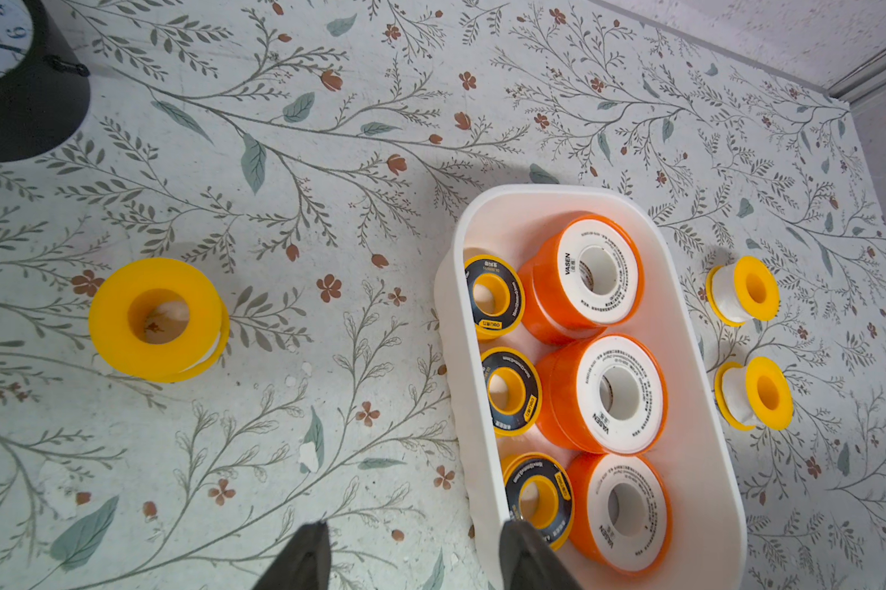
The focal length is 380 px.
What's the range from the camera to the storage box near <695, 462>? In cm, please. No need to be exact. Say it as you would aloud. Twenty-five centimetres.
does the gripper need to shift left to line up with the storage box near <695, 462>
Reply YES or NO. NO.
